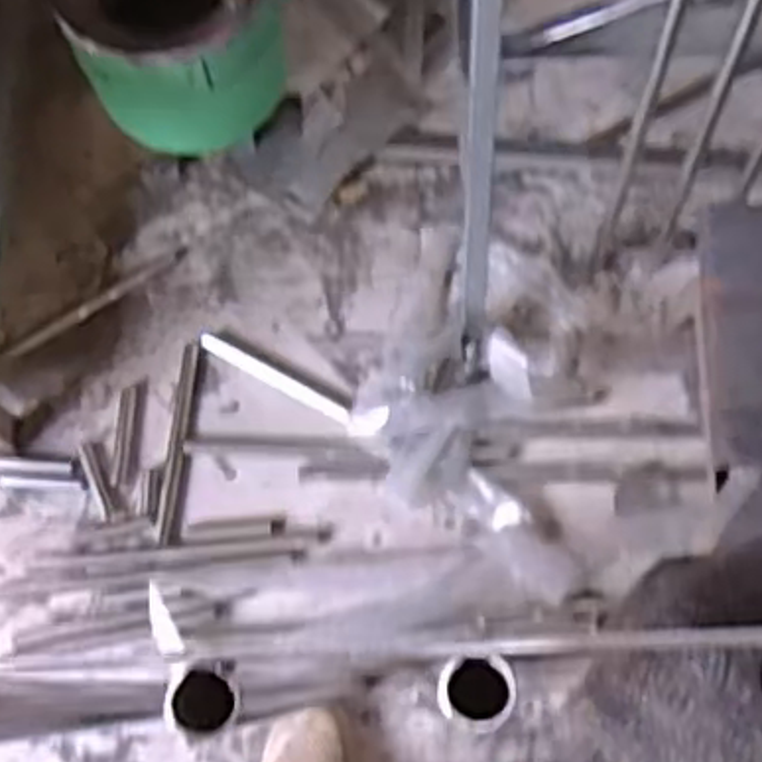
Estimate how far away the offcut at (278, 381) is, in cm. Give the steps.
Opposite edges: (200, 334), (352, 415)
Real size ≈ 21.1 cm
Size in the image = √((352 - 200)² + (415 - 334)²) = 172 px
Focal length ≈ 1130 px
Depth = focal length × real size / size in the image = 1130 × 21.1 / 172 = 138.6 cm
